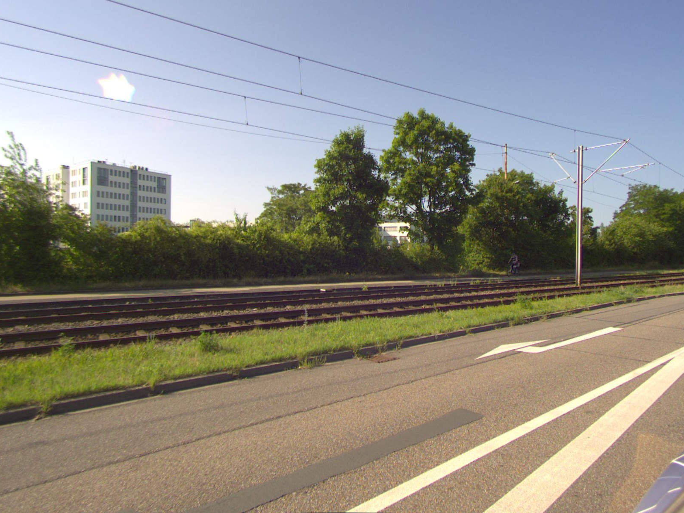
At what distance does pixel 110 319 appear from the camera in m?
10.5

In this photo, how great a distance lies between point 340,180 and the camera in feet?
85.3

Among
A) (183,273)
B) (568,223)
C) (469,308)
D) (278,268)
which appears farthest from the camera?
(568,223)

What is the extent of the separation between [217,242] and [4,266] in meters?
8.52

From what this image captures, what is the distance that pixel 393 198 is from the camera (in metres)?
29.2

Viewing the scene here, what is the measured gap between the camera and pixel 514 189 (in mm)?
34691

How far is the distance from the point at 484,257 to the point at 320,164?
17734 mm

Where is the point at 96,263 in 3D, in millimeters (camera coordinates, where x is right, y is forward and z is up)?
(-10736, 18658, -289)

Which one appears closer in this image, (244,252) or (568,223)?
(244,252)

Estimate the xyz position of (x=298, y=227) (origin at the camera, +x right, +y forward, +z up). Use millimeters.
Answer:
(-2882, 27851, 1822)

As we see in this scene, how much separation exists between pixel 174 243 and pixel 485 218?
25.4 m

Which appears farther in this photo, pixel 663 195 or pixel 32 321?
pixel 663 195

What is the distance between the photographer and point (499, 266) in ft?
118

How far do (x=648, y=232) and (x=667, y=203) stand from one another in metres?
10.7

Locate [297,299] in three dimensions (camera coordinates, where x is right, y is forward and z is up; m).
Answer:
(-1.59, 15.16, -1.49)

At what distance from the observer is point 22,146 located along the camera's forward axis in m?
16.7

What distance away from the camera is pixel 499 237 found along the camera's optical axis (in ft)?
121

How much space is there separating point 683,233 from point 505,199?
42.8 m

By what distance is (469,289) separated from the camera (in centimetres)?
1879

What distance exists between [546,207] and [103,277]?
122ft

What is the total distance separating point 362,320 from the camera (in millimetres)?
9209

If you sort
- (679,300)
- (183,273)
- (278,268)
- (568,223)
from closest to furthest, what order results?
(679,300), (183,273), (278,268), (568,223)

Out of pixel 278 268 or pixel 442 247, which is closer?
pixel 278 268
